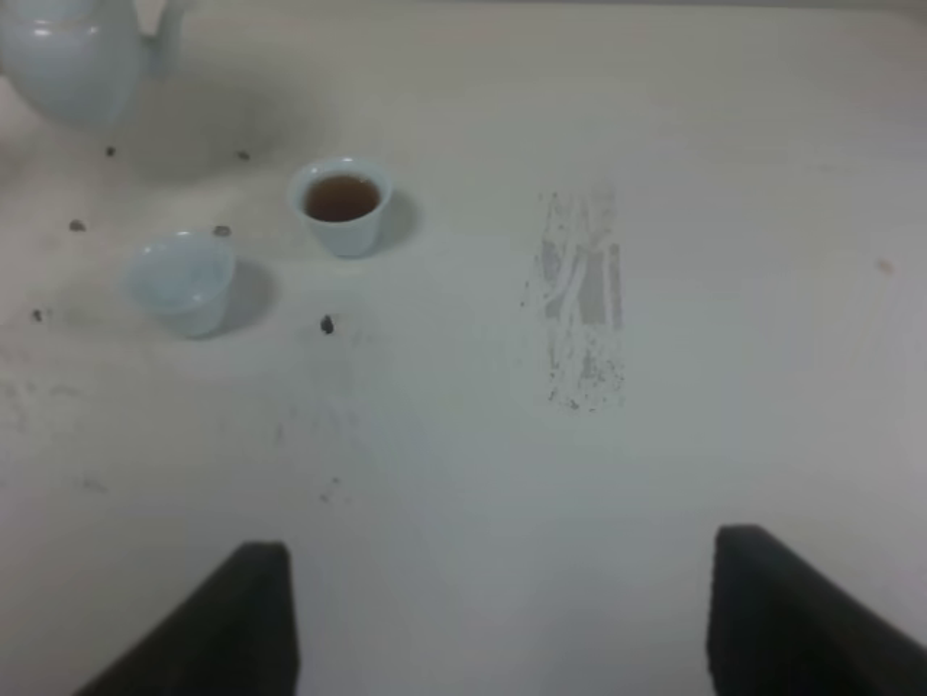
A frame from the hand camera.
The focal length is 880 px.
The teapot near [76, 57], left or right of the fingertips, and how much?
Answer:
Close to 0.170 m to the left.
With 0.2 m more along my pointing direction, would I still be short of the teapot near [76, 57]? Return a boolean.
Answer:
True
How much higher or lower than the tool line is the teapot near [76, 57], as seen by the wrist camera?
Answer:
Just 0.040 m up.
